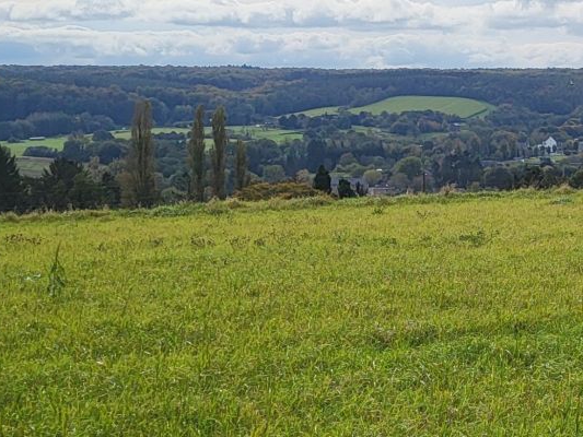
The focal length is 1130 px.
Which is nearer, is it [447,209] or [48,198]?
[447,209]

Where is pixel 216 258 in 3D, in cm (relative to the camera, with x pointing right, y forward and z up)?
(-78, 1299, -44)

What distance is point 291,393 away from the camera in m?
6.56

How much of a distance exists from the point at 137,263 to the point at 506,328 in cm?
546

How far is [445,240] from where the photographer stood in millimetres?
14473

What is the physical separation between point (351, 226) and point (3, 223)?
658 cm

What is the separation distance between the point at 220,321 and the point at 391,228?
26.6 ft

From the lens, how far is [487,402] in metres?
6.25

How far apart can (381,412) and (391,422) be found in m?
0.18

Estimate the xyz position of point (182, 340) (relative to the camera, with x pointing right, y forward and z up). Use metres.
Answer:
(-0.71, 8.12, -0.84)

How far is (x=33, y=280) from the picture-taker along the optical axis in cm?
1125

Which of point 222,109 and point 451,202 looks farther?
point 222,109

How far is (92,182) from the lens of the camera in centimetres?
4620

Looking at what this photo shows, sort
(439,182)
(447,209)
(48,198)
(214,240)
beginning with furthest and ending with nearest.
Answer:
(439,182) > (48,198) > (447,209) > (214,240)

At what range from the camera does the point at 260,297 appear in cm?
994

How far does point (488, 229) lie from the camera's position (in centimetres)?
1596

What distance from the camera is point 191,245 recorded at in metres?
14.6

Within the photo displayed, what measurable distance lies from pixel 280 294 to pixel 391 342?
7.93ft

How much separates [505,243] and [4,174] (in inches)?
1255

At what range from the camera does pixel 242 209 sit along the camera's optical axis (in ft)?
72.7

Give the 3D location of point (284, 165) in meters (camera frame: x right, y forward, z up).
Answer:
(-0.26, 79.94, 3.66)

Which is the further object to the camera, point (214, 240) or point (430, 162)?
point (430, 162)

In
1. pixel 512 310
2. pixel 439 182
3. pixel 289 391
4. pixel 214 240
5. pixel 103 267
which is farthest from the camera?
pixel 439 182
